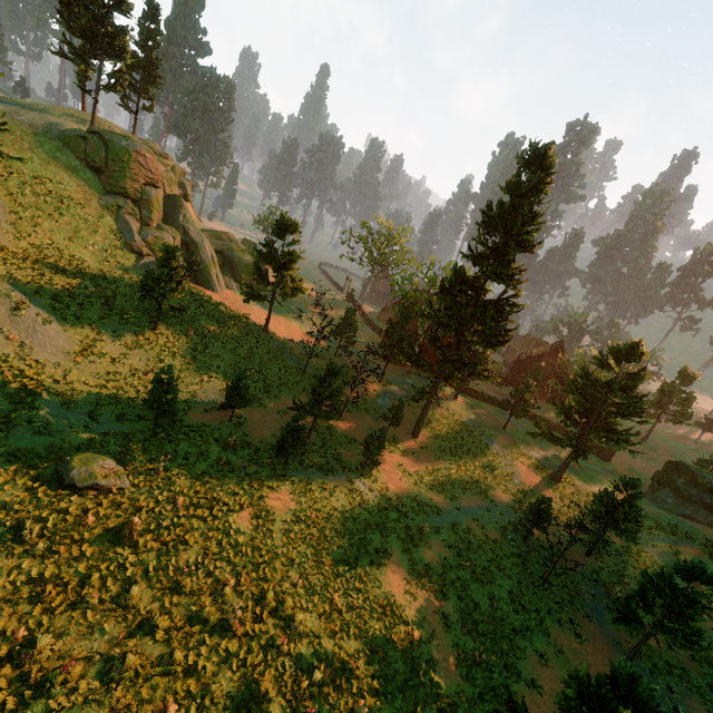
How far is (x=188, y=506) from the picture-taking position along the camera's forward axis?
14688 mm

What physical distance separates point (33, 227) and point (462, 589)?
37597mm

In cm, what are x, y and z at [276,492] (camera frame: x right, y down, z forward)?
(-400, 685, 1791)

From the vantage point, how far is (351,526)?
60.3ft

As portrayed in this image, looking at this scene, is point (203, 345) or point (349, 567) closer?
point (349, 567)

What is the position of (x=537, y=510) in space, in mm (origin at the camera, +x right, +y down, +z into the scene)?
(11410, 9725, 22469)

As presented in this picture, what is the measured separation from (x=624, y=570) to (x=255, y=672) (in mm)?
24344

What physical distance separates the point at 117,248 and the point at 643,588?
43160mm

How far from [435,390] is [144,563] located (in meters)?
24.2

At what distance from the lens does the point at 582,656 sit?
1652 cm

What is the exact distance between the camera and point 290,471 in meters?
20.7

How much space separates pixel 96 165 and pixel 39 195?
5.77m

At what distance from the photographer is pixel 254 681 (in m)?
9.70

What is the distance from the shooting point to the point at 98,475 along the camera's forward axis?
43.2 feet

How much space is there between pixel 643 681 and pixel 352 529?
11656 millimetres

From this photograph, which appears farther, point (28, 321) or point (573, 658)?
point (28, 321)

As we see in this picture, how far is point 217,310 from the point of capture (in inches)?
1319

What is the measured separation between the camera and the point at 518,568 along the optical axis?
20.7 m

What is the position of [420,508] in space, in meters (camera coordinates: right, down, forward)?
(4.32, 10.26, 24.06)

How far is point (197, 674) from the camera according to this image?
908cm

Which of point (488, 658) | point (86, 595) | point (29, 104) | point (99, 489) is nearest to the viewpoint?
point (86, 595)

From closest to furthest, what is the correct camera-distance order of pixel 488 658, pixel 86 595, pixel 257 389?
pixel 86 595 → pixel 488 658 → pixel 257 389
